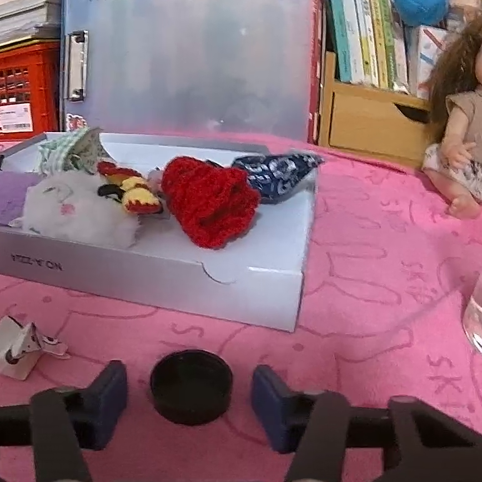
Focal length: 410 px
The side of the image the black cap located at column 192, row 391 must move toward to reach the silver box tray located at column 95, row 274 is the left.
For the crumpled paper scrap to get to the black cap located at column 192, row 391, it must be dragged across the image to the right.
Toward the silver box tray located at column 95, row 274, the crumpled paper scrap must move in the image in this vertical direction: up.
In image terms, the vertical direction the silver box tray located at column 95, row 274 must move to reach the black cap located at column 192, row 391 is down.
